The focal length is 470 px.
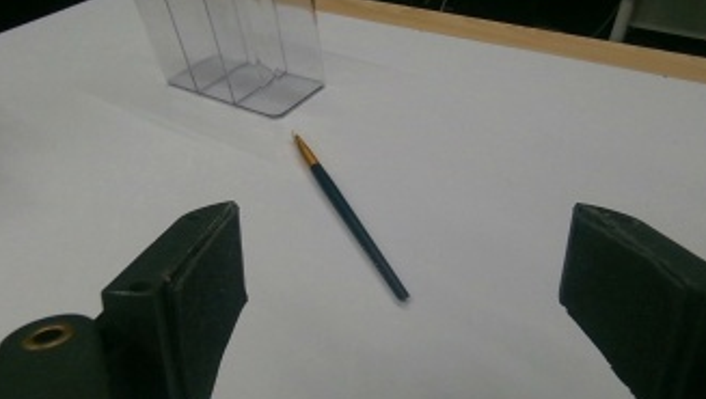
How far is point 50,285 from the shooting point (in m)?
0.233

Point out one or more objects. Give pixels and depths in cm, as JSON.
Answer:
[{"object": "brush", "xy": [353, 216], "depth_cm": 24.5}]

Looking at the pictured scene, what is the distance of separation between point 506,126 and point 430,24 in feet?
0.754

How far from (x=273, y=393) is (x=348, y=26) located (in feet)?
1.184

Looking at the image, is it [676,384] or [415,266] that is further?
[415,266]

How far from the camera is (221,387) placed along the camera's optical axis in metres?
0.185

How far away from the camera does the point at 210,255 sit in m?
0.082

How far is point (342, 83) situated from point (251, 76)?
7.7 cm

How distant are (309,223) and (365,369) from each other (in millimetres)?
92

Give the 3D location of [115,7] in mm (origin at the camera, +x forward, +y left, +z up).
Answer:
(541, 265, 215)

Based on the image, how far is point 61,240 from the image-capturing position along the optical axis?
0.847 ft

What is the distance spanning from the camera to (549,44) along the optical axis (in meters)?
0.435

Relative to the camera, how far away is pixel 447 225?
241 millimetres

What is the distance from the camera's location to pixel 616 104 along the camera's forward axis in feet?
1.017

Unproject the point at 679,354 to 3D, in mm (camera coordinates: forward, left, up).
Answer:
(68, -49, -23)

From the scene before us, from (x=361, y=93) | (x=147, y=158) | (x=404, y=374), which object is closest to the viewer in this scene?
(x=404, y=374)

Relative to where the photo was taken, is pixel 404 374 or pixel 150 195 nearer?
pixel 404 374

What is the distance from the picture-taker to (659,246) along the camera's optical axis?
0.252 feet
